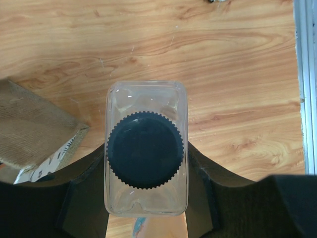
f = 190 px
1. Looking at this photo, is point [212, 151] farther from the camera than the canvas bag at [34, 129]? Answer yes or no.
yes
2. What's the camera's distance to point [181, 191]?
It's 11.0 centimeters away.
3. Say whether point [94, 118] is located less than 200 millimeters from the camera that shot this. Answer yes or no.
no
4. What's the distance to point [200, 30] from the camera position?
29.3 centimeters or so.
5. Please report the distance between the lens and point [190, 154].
Its depth is about 10.9 centimeters.
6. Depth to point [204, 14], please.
It's about 29.0 centimeters away.
